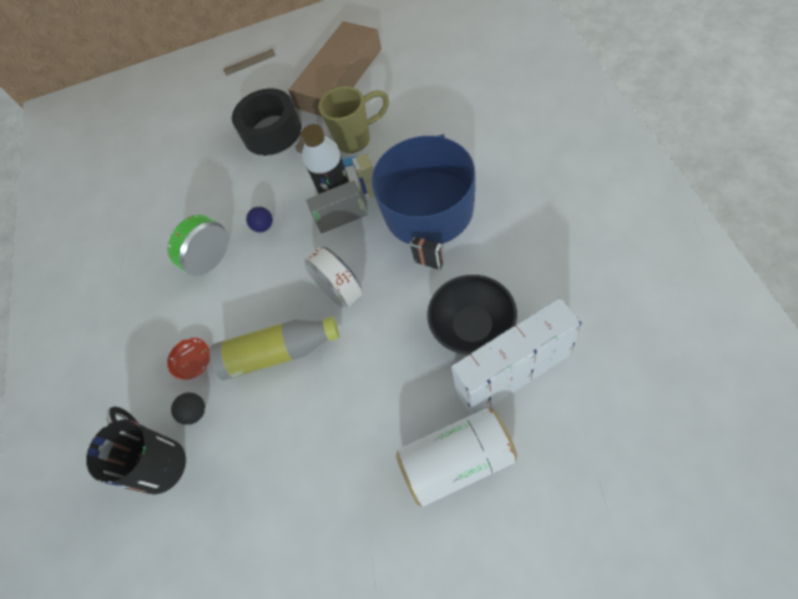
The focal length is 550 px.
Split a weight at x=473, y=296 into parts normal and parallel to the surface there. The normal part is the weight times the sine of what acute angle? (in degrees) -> roughly 46 deg
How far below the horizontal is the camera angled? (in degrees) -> roughly 61 deg
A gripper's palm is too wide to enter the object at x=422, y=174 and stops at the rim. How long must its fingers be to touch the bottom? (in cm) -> roughly 7 centimeters
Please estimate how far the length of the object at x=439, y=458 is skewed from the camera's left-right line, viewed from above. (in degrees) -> roughly 23 deg
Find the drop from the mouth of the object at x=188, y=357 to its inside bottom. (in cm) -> roughly 1 centimeter
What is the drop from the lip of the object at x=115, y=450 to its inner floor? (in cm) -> roughly 9 centimeters
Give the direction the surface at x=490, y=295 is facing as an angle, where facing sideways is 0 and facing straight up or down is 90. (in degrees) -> roughly 42 deg
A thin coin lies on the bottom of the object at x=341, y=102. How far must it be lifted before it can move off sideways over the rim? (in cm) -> roughly 8 centimeters
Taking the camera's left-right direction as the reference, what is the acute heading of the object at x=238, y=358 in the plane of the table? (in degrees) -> roughly 14 deg
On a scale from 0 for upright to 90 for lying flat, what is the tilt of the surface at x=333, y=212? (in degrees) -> roughly 0 deg
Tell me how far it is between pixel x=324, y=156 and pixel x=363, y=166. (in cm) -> roughly 6 centimeters
